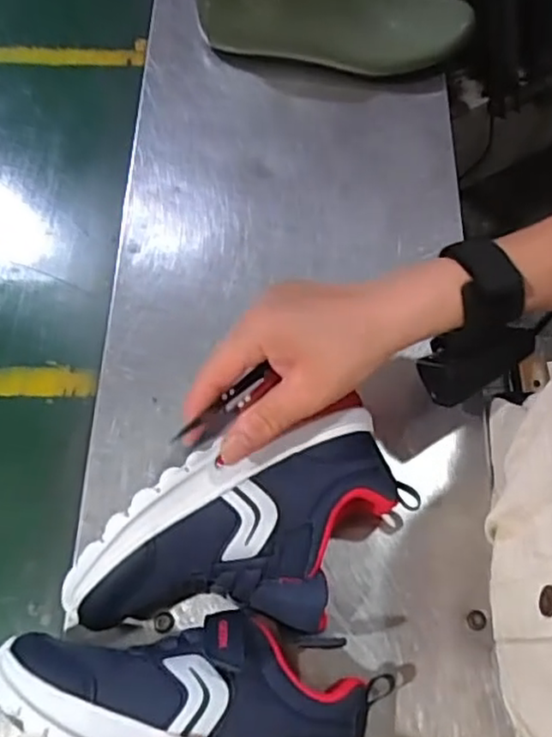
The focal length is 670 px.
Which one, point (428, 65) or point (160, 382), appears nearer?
point (160, 382)

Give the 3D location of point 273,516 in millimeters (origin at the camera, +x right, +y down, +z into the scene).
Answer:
(0, 80, 371)

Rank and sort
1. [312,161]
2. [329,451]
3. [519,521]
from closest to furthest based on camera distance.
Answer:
[519,521], [329,451], [312,161]

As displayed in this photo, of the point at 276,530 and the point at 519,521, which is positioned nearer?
the point at 519,521

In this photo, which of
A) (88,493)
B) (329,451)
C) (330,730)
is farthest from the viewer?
(88,493)

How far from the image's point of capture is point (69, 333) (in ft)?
1.702

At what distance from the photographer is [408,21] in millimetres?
553

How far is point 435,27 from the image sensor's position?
55.1 cm

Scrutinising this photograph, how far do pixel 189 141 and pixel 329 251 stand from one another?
6.21 inches

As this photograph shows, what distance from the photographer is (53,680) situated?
1.109ft

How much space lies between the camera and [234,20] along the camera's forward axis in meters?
0.561

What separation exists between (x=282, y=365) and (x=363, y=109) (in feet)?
1.052

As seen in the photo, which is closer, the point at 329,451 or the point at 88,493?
the point at 329,451

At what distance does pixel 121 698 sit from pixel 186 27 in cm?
53.6

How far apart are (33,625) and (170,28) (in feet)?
1.606

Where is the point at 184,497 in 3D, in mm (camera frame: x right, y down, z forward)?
(-47, 68, 366)

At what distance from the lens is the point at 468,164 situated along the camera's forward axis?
119.5 cm

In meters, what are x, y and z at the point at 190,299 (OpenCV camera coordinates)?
(-0.062, -0.053, 0.512)

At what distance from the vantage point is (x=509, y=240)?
366mm

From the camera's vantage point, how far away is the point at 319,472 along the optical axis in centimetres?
38.4

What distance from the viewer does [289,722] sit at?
0.338 meters

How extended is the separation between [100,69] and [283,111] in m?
0.197

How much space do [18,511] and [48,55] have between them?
433 millimetres
